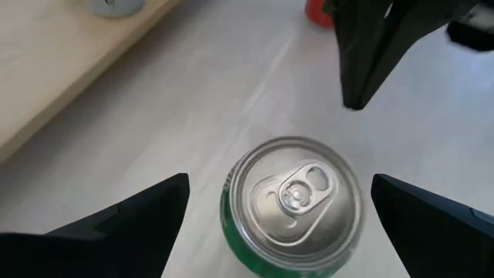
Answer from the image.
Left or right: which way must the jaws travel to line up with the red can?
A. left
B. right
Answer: B
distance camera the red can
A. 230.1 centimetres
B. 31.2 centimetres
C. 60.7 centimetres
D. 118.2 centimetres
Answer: B
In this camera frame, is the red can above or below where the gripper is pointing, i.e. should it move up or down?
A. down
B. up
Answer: B
